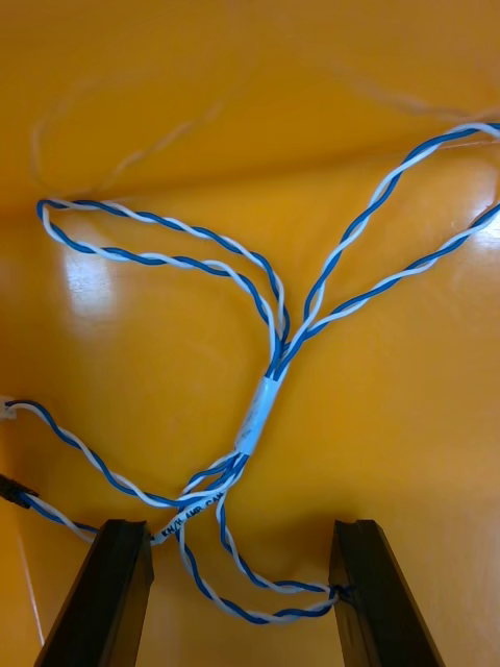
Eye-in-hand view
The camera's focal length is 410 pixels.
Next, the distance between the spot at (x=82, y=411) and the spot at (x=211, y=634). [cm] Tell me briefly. The distance is about 7.0 cm.
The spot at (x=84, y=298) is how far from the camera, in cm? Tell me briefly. The camera is 10.2 cm from the spot at (x=84, y=298).
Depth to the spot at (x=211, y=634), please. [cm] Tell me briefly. 11.0 cm, roughly.
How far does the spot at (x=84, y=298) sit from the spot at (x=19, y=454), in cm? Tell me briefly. Best guess: 4.6 cm.
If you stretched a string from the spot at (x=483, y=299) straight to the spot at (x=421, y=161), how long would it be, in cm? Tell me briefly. About 3.5 cm, straight-line.
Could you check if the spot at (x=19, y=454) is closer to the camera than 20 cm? Yes
